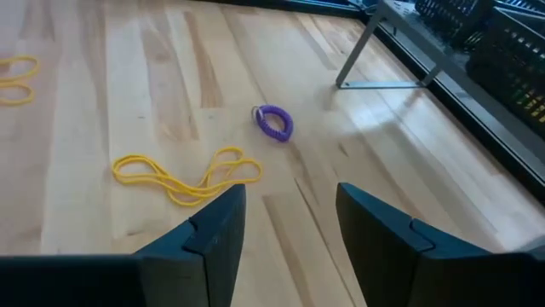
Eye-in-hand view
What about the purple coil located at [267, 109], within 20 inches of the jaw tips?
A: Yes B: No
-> A
